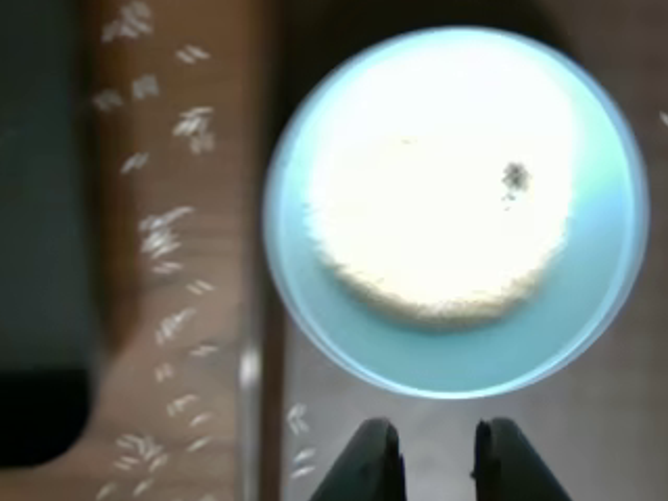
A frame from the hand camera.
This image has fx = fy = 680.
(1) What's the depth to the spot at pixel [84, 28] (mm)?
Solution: 250 mm
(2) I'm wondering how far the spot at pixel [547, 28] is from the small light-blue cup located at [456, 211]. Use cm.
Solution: 7.9 cm
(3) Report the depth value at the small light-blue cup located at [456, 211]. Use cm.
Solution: 24.7 cm
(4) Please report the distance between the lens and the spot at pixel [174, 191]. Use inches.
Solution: 10.3 in
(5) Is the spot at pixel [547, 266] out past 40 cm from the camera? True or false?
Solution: False
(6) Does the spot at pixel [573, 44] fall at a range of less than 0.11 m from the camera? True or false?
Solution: False
